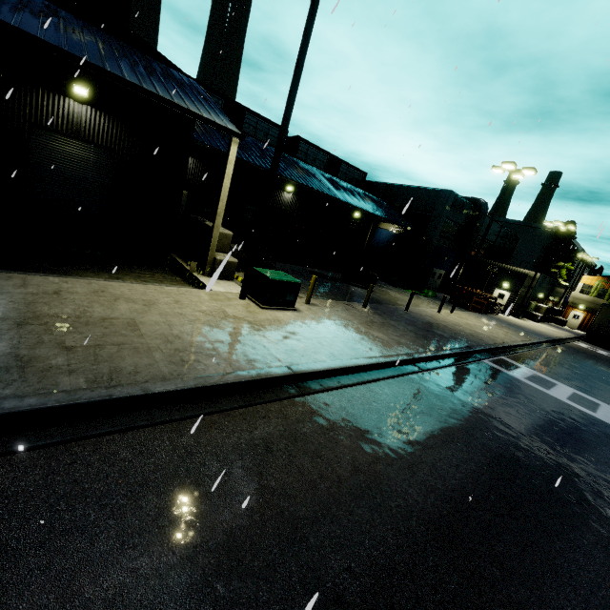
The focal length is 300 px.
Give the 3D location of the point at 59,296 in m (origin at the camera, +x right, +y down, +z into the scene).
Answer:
(-5.42, -0.18, 6.73)

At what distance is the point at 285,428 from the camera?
16.8ft

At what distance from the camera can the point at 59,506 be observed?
3.03 metres

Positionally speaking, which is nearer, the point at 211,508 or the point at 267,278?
the point at 211,508

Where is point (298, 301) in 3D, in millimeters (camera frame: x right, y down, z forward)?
(-252, -135, 12383)

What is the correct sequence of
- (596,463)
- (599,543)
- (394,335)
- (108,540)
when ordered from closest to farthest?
(108,540) < (599,543) < (596,463) < (394,335)

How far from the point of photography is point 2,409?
11.7ft

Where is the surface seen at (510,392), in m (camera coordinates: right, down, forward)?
(6.83, 2.90, 10.14)

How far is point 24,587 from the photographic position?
241 centimetres

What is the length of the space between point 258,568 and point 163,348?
411cm

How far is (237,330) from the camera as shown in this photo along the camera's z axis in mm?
7816

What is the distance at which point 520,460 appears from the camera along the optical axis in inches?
248

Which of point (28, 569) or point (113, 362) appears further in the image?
point (113, 362)

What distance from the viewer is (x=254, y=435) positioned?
4.77 meters

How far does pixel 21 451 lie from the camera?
343 cm

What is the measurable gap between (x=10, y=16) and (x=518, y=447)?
16.2 m

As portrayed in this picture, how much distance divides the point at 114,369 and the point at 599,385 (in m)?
20.1

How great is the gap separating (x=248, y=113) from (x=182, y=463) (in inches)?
1130

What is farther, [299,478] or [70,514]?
[299,478]

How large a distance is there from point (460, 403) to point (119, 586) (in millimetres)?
7969

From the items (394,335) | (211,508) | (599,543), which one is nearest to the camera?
(211,508)

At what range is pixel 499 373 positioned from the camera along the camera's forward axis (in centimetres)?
1191

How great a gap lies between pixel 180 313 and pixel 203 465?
466 cm
